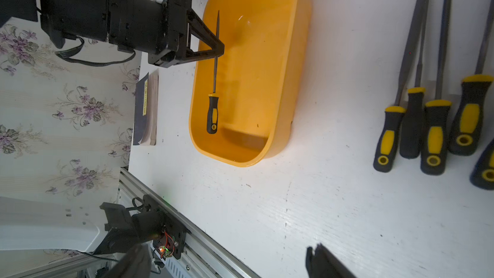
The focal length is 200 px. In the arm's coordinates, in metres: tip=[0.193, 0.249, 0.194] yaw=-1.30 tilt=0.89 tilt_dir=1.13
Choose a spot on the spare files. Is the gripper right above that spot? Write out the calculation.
Spare files: pixel (435, 131)
Going straight down, the gripper lands at: (336, 199)
Error right in the image ≈ 0.082 m
Error up in the image ≈ 0.066 m
Image right, in the arm's axes = (cos(yaw), sin(yaw)) = (cos(-1.30), sin(-1.30)) = (0.267, -0.964)
Image up, in the arm's axes = (-sin(yaw), cos(yaw)) = (0.964, 0.267)
Move = error right × image right + error up × image up = 0.082 × (0.267, -0.964) + 0.066 × (0.964, 0.267) = (0.086, -0.061) m
Target = tip + move = (0.193, 0.249) + (0.086, -0.061) = (0.279, 0.188) m
Length of the move = √(0.086² + (-0.061)²) = 0.105 m
Lined up (within 0.02 m)? 0.105 ≥ 0.02, so no
